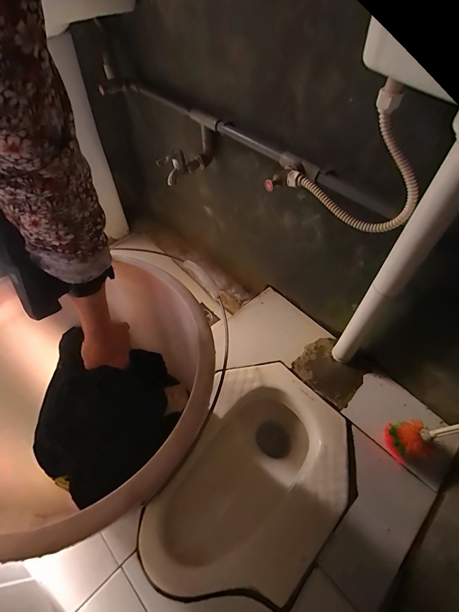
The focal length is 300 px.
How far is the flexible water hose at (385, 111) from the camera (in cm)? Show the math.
Edge pixels: (290, 188), (401, 84)
Actual size ≈ 22.8 cm
Apparent size = sqrt((401 - 290)^2 + (188 - 84)^2) = 152 px
Distance = focal length * actual size / apparent size = 300 * 22.8 / 152 = 45.0 cm
